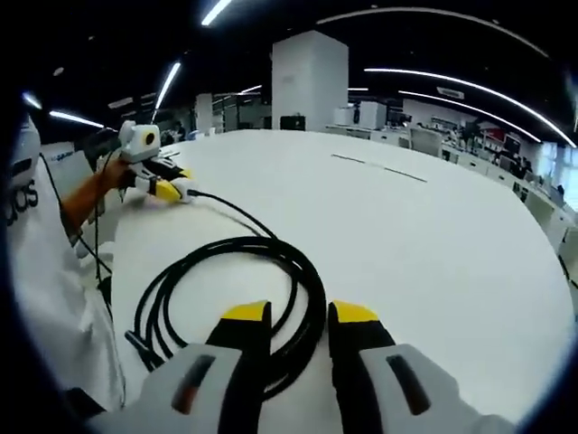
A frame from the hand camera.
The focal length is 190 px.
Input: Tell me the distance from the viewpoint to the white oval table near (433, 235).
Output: 19.6 centimetres
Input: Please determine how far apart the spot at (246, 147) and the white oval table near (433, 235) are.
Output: 73.9 centimetres
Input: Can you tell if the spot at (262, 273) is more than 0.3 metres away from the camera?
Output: No
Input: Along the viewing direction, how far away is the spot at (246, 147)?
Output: 73.6 centimetres
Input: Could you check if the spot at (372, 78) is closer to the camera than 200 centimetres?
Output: No
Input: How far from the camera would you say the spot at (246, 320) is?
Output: 8.4 centimetres
